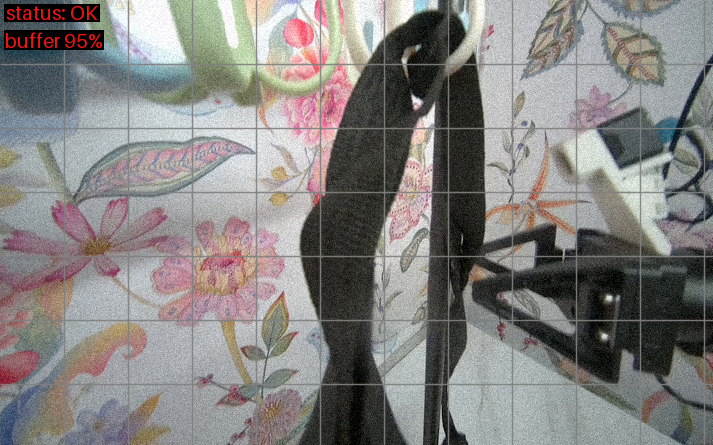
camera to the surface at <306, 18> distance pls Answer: around 0.312 m
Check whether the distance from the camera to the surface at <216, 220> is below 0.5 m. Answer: yes
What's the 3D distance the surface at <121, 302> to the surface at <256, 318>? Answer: around 0.150 m
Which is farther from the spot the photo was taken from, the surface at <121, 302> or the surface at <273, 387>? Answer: the surface at <273, 387>
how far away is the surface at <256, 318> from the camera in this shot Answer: around 0.353 m
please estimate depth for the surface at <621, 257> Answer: around 0.151 m
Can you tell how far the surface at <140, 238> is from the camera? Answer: around 0.255 m
